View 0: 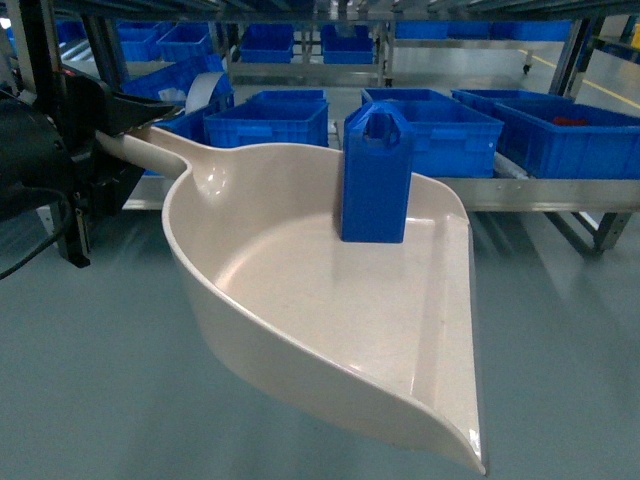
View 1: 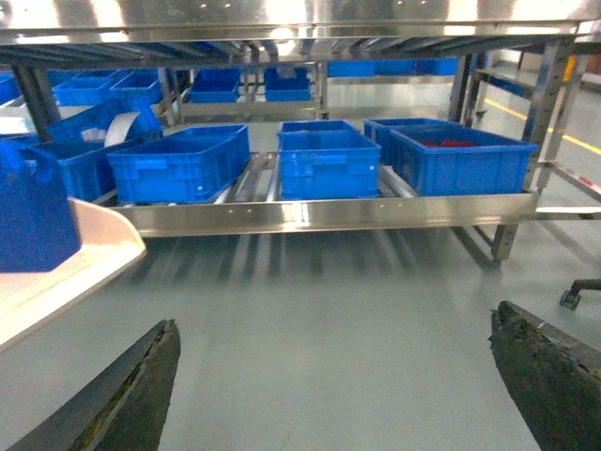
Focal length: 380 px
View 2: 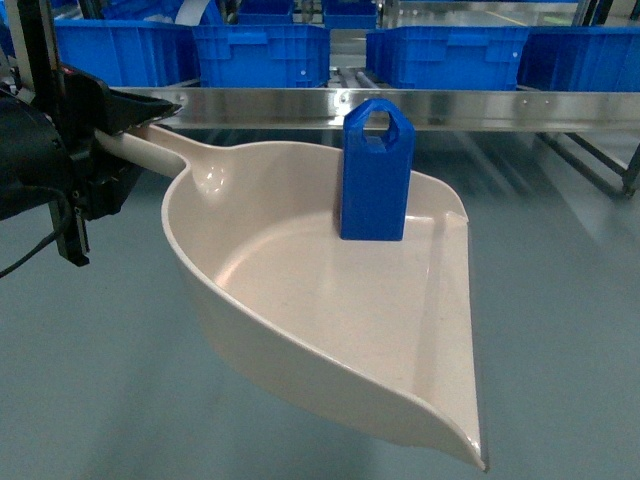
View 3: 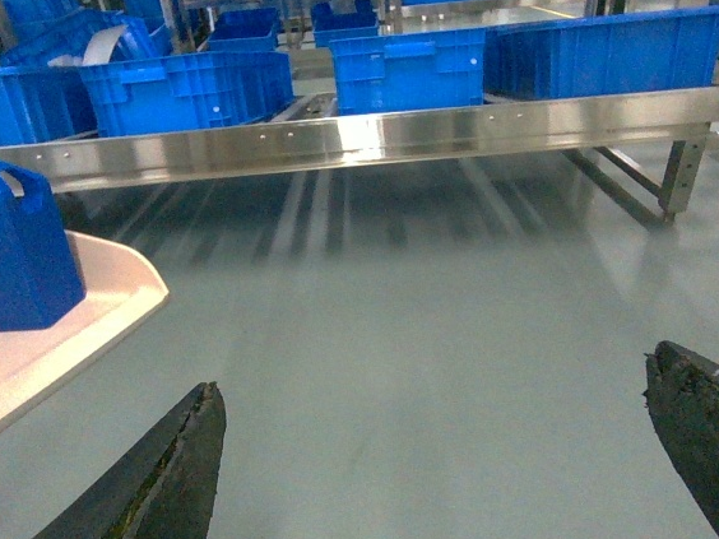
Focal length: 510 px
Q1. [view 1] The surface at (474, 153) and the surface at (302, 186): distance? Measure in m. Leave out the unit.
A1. 0.6

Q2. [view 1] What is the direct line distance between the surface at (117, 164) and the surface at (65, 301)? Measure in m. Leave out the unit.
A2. 1.1

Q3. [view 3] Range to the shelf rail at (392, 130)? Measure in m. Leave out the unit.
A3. 1.1

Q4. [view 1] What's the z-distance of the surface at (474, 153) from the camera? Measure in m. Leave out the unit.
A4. 1.2

